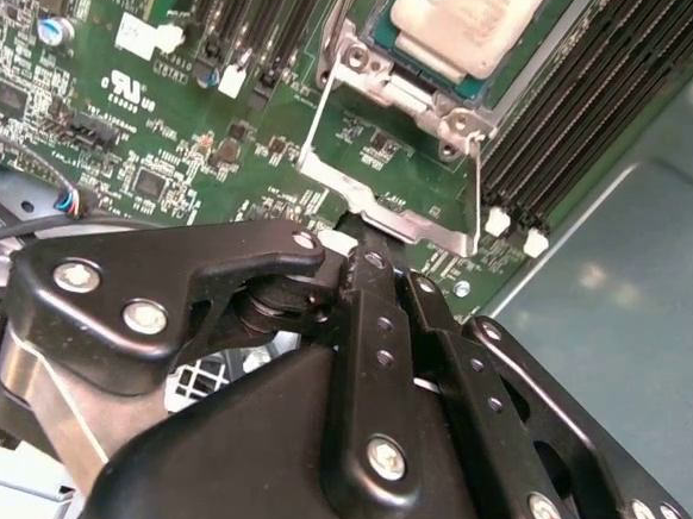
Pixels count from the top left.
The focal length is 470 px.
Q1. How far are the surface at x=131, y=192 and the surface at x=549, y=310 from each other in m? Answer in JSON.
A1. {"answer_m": 0.181}

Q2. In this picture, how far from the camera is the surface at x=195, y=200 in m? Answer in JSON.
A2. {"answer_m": 0.200}

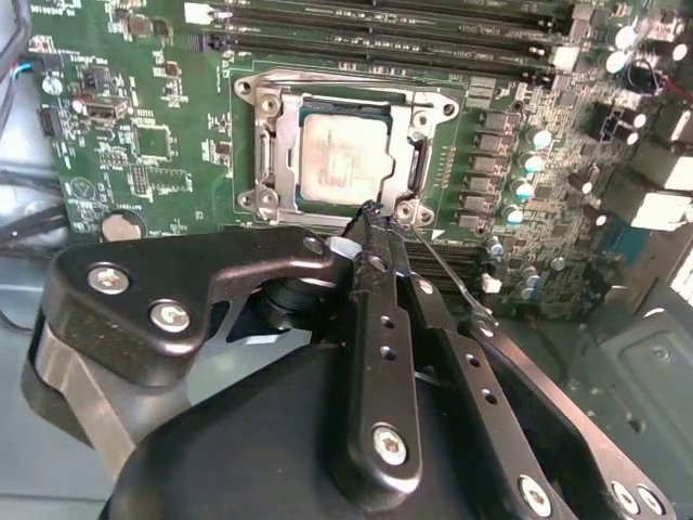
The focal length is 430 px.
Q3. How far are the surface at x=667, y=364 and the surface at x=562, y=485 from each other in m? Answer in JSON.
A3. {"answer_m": 0.139}

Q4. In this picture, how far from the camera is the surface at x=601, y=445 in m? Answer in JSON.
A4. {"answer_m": 0.087}

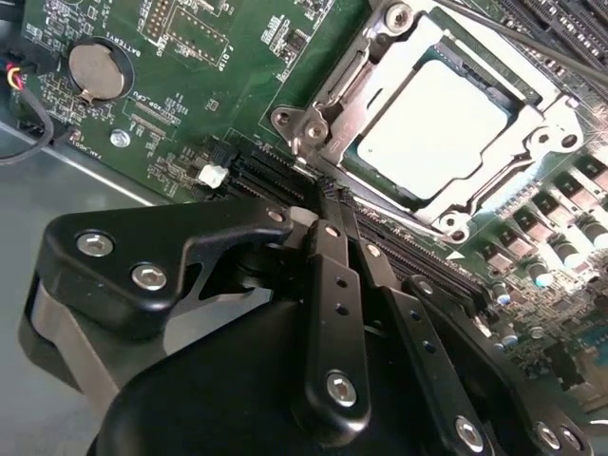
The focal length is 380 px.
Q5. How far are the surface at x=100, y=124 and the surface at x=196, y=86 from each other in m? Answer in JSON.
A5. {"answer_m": 0.046}

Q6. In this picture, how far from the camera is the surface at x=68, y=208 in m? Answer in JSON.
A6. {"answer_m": 0.143}

